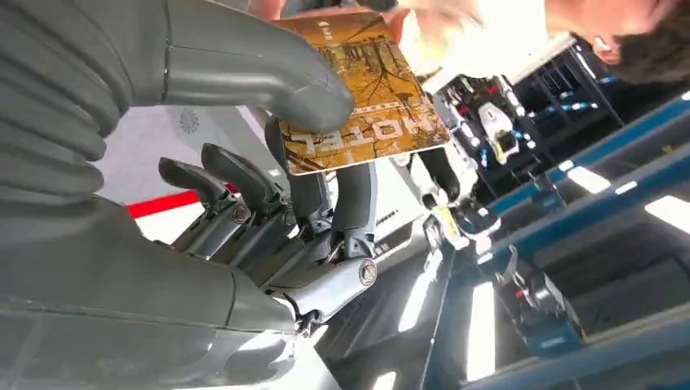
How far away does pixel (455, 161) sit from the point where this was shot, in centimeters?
around 184.0 cm

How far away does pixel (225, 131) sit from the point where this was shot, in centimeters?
around 139.4 cm

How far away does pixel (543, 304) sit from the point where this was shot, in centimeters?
around 183.4 cm

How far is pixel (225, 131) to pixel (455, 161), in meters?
around 1.141 m

